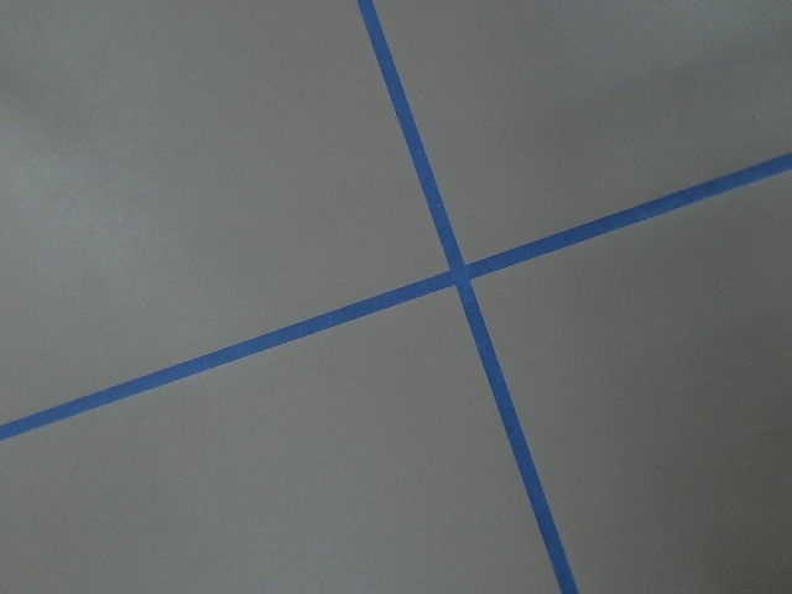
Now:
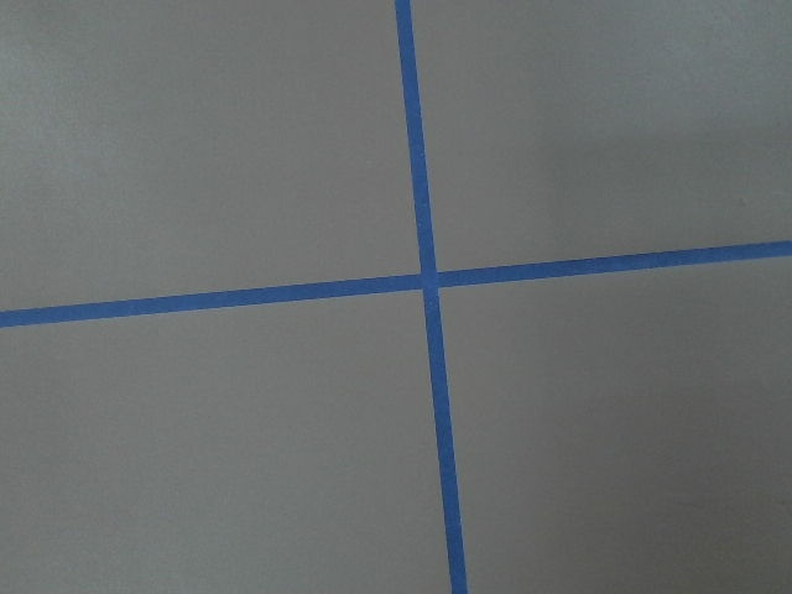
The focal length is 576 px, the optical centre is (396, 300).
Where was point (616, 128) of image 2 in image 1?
[608, 81]
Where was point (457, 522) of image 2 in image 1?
[543, 500]
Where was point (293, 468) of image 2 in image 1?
[375, 480]
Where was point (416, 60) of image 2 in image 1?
[397, 71]
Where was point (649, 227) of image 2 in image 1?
[664, 168]
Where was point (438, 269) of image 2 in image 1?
[466, 261]
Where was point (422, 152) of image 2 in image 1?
[424, 156]
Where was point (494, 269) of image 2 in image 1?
[520, 248]
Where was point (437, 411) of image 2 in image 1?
[498, 397]
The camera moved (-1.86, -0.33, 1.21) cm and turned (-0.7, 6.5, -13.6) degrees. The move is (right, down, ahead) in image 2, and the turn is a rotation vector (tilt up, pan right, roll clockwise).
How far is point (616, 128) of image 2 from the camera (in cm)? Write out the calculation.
In image 1: (608, 81)
Lens distortion: small
Corrected for the turn = (608, 81) rotated by (0.7, -6.5, 13.6) degrees = (582, 128)
Shift in x = 582 - 616 = -34 px
Pixels from centre = 582 - 396 = 186 px
Depth = (focal length * move right - pixels from centre * move ahead) / shift = (576 * (-1.86) - 186 * 1.21) / (-34) = (-1071.36 - 225.06) / (-34) = -1296.42 / (-34) = 38.1 cm
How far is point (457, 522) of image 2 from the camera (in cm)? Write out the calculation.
In image 1: (543, 500)
Lens distortion: small
Corrected for the turn = (543, 500) rotated by (0.7, -6.5, 13.6) degrees = (426, 509)
Shift in x = 426 - 457 = -31 px
Pixels from centre = 426 - 396 = 30 px
Depth = (focal length * move right - pixels from centre * move ahead) / shift = (576 * (-1.86) - 30 * 1.21) / (-31) = (-1071.36 - 36.3) / (-31) = -1107.66 / (-31) = 35.7 cm
